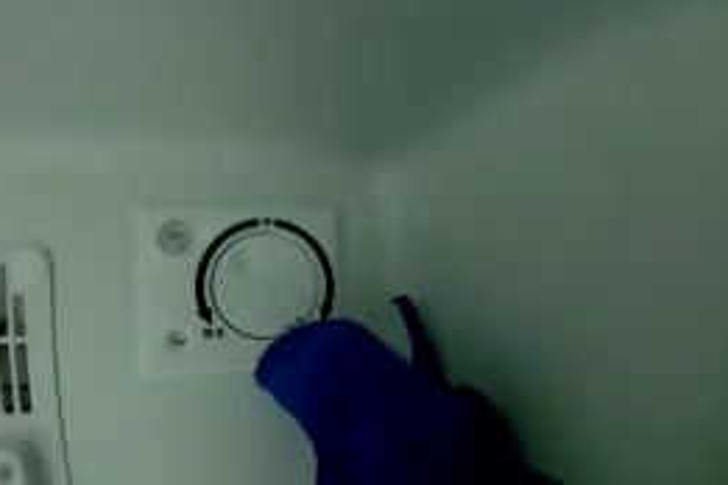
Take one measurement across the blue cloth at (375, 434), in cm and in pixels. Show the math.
Physical size: about 4.1 cm
Edges: (317, 469), (457, 388)
Size in pixels = sqrt((457 - 317)^2 + (469 - 388)^2) = 162 px
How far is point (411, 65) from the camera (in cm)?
9.5
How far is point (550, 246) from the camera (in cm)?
9.2
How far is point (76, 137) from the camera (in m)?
0.106
